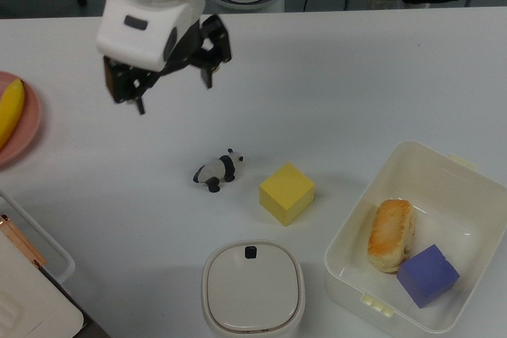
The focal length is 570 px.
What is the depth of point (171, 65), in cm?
66.1
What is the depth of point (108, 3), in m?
0.53
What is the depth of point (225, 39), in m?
0.67
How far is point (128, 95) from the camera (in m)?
0.68
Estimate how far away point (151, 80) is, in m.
0.66
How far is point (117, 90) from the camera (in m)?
0.65
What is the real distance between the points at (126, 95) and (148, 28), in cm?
16.5
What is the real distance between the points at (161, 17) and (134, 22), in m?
0.03
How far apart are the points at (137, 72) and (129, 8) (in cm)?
14.4
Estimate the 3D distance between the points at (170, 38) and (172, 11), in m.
0.02
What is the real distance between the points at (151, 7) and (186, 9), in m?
0.03
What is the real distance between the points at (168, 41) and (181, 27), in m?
0.03
